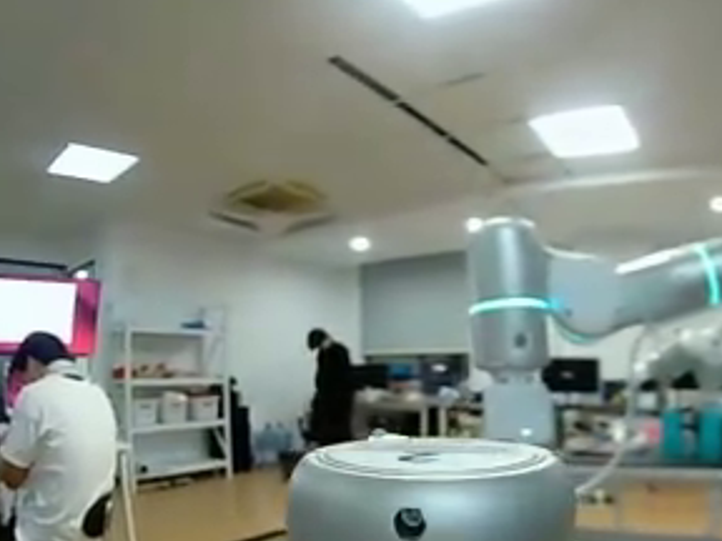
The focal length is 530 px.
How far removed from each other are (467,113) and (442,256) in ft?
9.328

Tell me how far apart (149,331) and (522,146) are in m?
3.580

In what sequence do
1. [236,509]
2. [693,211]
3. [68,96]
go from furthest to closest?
[693,211]
[236,509]
[68,96]

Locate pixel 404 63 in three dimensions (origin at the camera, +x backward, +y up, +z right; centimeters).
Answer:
(-271.6, 112.6, 19.8)

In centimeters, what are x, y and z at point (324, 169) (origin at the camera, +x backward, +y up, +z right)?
(-414.1, 80.4, -29.6)

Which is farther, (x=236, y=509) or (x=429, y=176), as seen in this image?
(x=429, y=176)

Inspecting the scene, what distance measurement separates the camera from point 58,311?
2177 mm

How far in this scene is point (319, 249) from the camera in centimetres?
602.8

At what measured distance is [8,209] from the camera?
4316 millimetres

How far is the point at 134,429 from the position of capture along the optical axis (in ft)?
14.167

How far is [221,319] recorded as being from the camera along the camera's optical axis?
5.446 meters

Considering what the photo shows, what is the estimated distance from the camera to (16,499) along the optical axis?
1.353 meters

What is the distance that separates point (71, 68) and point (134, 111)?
600mm

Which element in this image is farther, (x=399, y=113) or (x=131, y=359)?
(x=131, y=359)

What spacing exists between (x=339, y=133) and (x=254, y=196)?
1376 mm

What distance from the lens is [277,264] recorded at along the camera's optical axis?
6.096m

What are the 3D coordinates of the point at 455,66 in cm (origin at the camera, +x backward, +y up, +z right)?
(-270.8, 112.5, 46.2)

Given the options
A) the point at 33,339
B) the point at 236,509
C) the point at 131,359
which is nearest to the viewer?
the point at 33,339

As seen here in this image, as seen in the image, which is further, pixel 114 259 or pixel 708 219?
pixel 114 259

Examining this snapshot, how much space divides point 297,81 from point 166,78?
74.7cm

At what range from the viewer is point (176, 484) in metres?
4.464

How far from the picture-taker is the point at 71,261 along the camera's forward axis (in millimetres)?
5234

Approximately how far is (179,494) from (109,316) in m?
1.820
